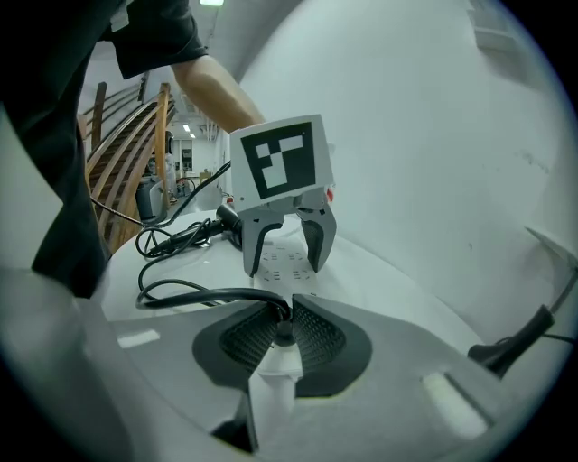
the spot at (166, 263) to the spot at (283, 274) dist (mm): 220
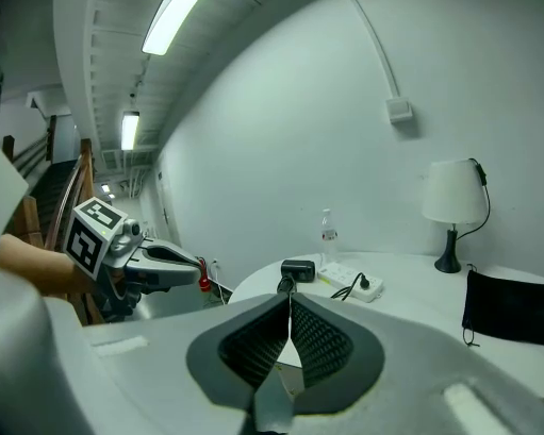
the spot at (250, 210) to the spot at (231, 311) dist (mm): 1033
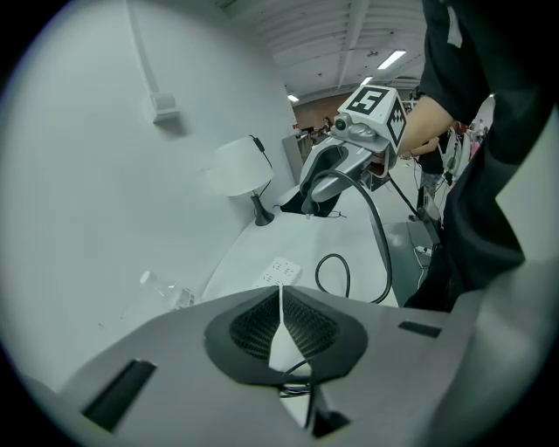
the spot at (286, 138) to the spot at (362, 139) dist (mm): 1155
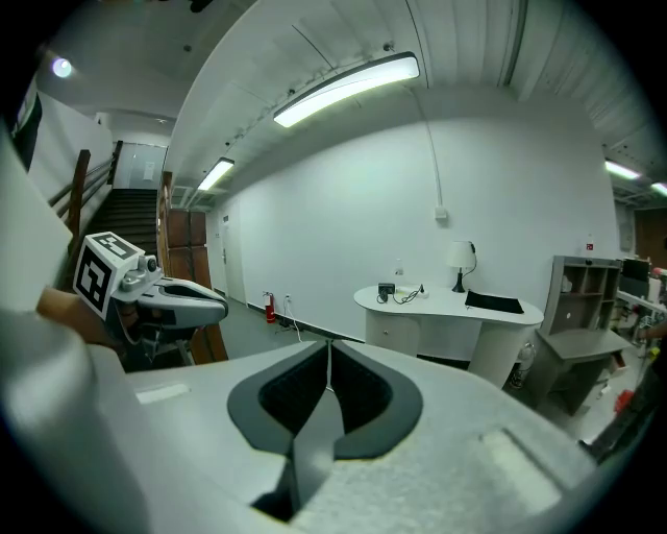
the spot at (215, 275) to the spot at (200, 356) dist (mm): 3824
